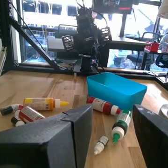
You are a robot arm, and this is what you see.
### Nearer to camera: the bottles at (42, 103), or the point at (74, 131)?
Looks like the point at (74, 131).

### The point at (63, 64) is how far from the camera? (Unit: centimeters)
Its depth is about 86.7 cm.

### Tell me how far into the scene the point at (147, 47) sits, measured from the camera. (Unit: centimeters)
Approximately 235.0 cm.

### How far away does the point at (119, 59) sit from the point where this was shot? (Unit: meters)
Maybe 3.376 m.

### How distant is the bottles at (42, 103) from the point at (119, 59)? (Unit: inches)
Roughly 123.7 in in a straight line.

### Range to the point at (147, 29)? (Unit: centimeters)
333.3 cm, roughly.

